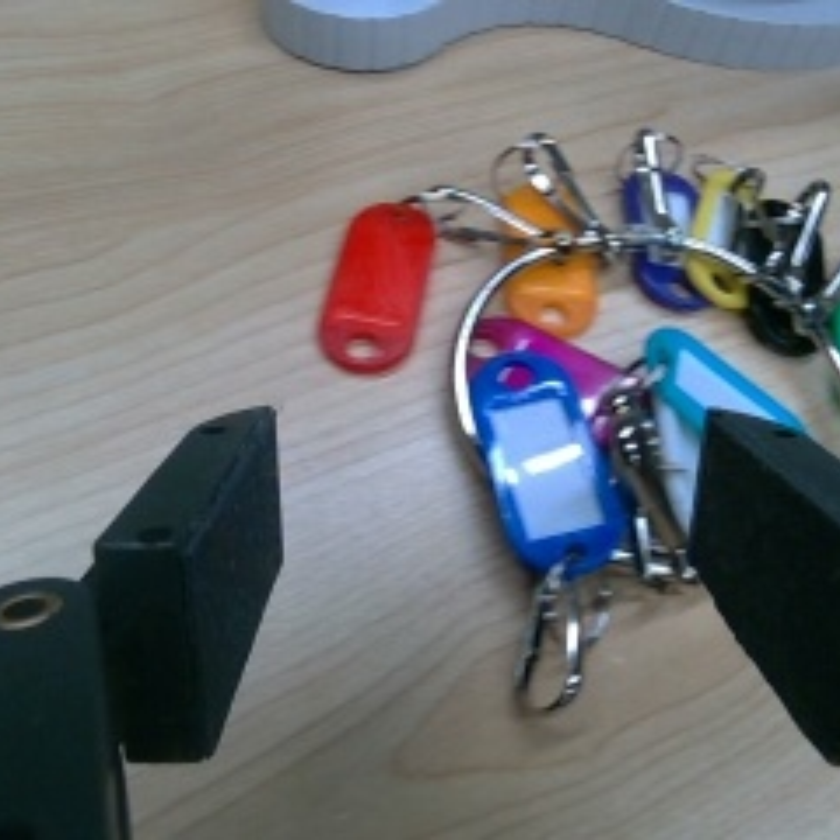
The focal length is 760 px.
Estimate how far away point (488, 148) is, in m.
0.207
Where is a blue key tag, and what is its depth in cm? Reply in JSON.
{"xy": [561, 516], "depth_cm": 13.9}
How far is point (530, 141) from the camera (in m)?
0.186
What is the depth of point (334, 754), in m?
0.126
